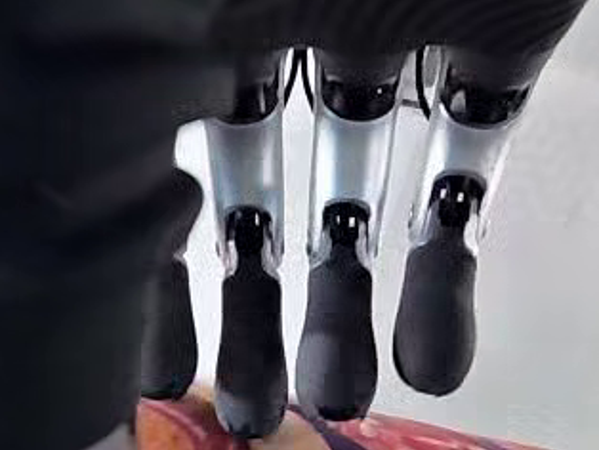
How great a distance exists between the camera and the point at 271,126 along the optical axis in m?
0.144

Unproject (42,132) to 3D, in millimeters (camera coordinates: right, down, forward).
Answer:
(-21, -7, 47)

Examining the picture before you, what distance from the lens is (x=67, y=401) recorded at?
0.185 ft

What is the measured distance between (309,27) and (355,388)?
0.235ft

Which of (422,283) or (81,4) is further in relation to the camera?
(422,283)

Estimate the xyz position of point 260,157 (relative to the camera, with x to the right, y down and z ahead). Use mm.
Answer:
(-10, -16, 145)

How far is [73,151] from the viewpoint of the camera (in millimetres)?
49

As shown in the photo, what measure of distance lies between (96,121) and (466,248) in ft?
0.350

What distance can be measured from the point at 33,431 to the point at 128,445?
0.014 metres

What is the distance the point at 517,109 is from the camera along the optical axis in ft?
0.429

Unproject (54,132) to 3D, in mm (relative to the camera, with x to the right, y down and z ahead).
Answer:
(-20, -7, 47)

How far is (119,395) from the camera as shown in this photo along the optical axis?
0.061m

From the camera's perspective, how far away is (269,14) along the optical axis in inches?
2.99

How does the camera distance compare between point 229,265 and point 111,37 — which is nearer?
point 111,37

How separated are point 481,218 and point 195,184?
0.096m

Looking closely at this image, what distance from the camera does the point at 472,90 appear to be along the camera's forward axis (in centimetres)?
12.7

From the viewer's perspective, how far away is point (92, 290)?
0.177 ft

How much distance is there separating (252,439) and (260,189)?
2.51 inches

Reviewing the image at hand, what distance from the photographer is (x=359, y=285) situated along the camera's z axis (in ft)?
0.463

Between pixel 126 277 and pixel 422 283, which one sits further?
pixel 422 283
